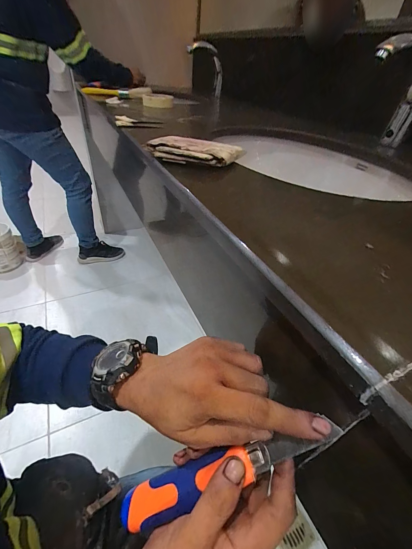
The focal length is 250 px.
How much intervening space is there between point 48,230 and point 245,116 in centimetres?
171.9

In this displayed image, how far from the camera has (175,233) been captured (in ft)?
6.111

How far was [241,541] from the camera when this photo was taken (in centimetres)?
17.5

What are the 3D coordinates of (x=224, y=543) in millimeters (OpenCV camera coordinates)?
(13, 189, 178)

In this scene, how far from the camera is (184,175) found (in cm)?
35.8

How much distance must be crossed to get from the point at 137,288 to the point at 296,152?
3.175 feet

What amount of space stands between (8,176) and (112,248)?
0.577 m

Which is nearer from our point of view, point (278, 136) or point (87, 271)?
point (278, 136)

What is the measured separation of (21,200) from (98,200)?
1.581ft

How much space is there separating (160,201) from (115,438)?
1.242m

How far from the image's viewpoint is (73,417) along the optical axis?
83.5cm

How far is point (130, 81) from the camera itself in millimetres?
1102

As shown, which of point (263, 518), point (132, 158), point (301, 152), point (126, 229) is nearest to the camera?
point (263, 518)

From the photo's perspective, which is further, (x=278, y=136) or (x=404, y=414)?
(x=278, y=136)

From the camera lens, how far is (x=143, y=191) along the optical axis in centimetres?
147.2

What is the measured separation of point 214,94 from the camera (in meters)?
1.103

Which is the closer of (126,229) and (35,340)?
(35,340)

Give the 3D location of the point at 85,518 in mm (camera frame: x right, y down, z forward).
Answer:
(-143, 288, 299)

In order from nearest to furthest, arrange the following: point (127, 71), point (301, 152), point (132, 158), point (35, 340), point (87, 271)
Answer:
point (35, 340)
point (301, 152)
point (132, 158)
point (127, 71)
point (87, 271)

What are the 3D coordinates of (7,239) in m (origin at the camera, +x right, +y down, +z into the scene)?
(-0.982, -0.173, 1.252)

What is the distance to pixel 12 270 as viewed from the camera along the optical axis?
1.344 meters

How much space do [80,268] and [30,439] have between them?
0.864m

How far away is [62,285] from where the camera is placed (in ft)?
4.348
